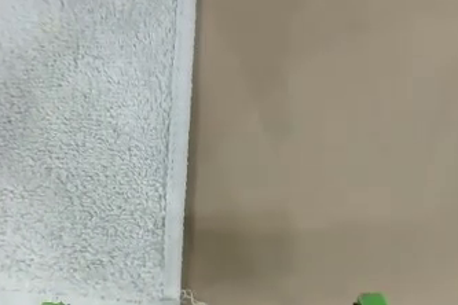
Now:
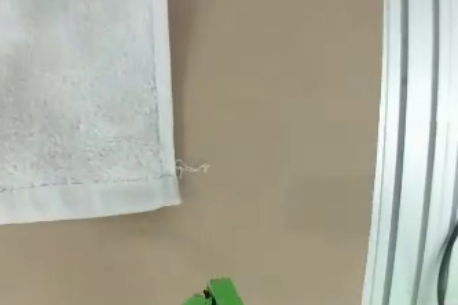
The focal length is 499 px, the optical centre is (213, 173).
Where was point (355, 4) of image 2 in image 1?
out of view
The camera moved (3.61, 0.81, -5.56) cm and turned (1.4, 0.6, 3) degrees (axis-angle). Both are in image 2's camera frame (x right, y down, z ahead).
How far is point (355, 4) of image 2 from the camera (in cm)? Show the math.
Same point in image 1: out of view, so can't triangulate
Depth ≈ 23.5 cm
